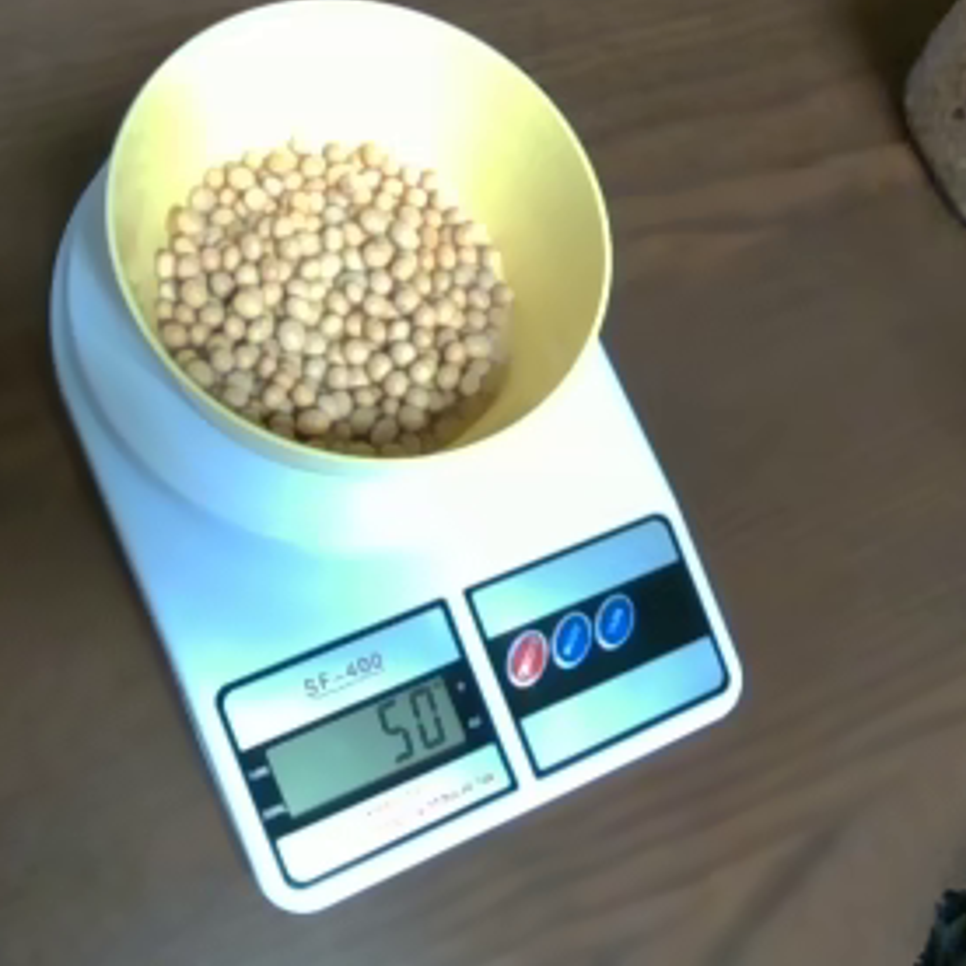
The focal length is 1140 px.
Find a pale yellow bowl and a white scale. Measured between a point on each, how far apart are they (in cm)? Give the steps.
Pale yellow bowl: at (330, 68), depth: about 28.8 cm
White scale: at (449, 642), depth: about 30.7 cm
Gap across the image: about 15.0 cm
Depth gap = 30.7 - 28.8 = 1.9 cm
Total distance = sqrt(gap across the image^2 + depth gap^2) = sqrt(15.0^2 + 1.9^2) = 15.1 cm
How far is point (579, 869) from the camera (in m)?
0.322
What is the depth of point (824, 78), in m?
0.416
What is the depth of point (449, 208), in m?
0.313
